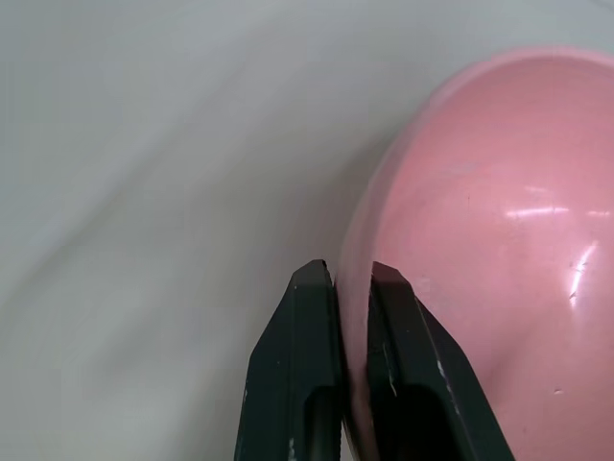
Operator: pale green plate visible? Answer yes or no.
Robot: no
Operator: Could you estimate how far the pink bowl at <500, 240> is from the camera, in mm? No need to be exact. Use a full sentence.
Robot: As far as I can tell, the pink bowl at <500, 240> is 128 millimetres from the camera.
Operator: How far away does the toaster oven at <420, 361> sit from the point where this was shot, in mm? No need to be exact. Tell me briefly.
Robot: The camera can't see the toaster oven from here.
